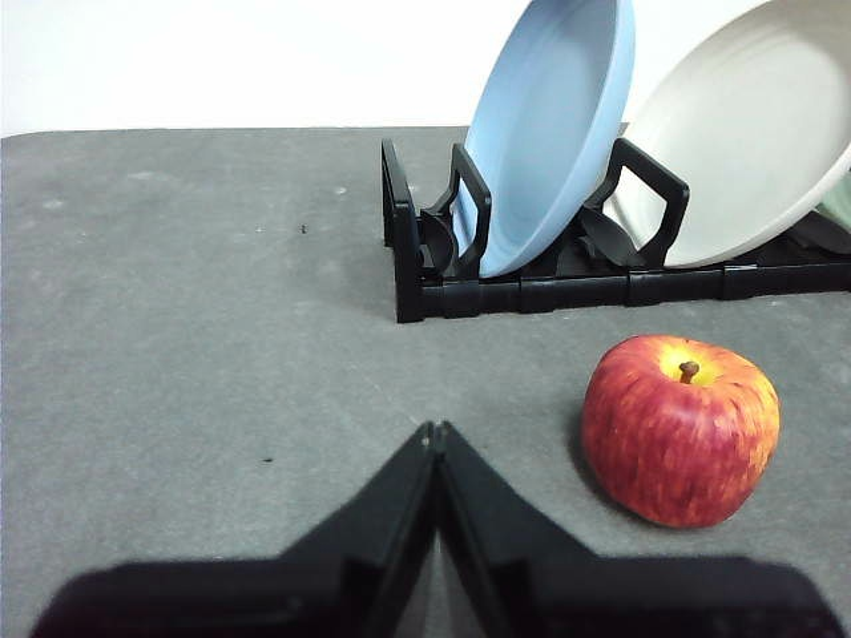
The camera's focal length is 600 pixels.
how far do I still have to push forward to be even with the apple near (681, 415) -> Approx. 79 millimetres.
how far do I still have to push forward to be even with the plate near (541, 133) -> Approx. 307 millimetres.
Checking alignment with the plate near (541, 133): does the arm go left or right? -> Right, that's it.
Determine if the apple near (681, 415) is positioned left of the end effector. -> Nope.
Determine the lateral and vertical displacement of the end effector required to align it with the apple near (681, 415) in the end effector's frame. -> It's 89 millimetres right and 38 millimetres down.
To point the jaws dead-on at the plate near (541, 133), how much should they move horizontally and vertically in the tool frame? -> You'd move 71 millimetres right and 47 millimetres up.
